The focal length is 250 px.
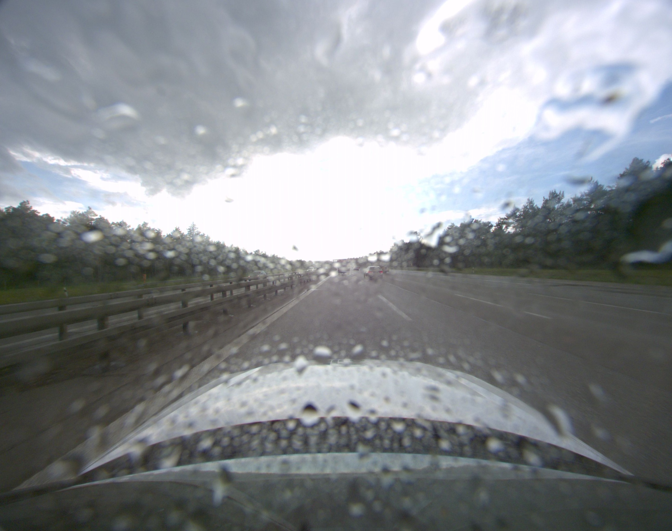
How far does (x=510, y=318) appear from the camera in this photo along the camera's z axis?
22.9 ft

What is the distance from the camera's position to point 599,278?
20.7 m

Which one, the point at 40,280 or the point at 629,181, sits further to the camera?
the point at 40,280

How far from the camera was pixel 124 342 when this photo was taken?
3.95m

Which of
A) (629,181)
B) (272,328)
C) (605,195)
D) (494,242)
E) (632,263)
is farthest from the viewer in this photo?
(494,242)

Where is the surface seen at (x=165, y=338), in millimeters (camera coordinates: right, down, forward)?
(-3863, 1621, 5537)

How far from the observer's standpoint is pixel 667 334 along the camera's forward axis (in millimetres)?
5153

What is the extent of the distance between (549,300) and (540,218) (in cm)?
4012

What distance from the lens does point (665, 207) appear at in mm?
25807

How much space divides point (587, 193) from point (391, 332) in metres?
49.4

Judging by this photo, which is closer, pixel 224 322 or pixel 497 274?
pixel 224 322

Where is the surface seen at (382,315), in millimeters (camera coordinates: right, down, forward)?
(1265, 1540, 7592)

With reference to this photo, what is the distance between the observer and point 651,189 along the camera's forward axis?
88.5 ft

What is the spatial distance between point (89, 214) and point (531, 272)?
77.9 meters

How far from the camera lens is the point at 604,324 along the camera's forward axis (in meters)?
6.08

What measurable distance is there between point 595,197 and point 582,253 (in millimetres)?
8150

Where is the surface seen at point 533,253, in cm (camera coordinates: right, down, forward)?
(3138, -170, 4085)

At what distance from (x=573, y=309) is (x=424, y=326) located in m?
5.61

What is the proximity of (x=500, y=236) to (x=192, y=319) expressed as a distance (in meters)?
65.0

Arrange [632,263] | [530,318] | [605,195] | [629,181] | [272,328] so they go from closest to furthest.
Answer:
1. [272,328]
2. [530,318]
3. [629,181]
4. [632,263]
5. [605,195]

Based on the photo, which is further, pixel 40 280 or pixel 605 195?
pixel 40 280

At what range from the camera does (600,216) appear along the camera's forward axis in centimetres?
3138

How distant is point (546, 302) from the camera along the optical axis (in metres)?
9.67
